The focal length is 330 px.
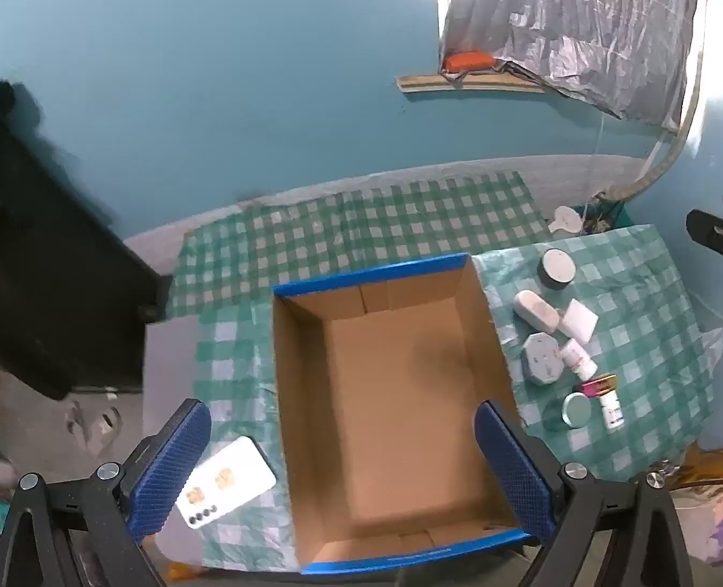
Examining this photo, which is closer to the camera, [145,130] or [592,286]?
[592,286]

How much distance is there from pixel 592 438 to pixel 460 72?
790mm

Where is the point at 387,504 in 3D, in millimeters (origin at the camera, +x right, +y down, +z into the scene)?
(35, 252, 334)

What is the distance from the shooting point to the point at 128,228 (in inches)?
36.21

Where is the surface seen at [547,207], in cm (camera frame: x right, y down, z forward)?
(77.7, -36.1, 118.1)

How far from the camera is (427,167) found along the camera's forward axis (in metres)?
0.95

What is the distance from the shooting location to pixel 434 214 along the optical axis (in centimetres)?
93.4

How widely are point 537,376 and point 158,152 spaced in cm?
97.9

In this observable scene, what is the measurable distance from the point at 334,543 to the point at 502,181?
1.04 m

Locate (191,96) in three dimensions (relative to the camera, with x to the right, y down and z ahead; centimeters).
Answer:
(-39.3, -47.5, 59.9)

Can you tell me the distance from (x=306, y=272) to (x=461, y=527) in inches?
29.00

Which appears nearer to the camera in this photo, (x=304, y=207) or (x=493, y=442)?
(x=493, y=442)

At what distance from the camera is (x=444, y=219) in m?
0.93

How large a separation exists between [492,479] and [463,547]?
127 millimetres

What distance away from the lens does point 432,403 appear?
38.7 cm

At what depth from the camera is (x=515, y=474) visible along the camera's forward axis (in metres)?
0.08

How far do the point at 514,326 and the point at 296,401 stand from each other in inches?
12.06

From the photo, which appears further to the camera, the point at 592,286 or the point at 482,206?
the point at 482,206

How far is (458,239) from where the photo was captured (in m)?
0.90

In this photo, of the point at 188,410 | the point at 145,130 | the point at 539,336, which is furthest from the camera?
the point at 145,130

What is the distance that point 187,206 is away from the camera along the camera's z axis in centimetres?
91.7

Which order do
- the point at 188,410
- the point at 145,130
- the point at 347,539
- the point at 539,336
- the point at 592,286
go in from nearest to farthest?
1. the point at 188,410
2. the point at 347,539
3. the point at 539,336
4. the point at 592,286
5. the point at 145,130

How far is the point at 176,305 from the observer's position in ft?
2.86
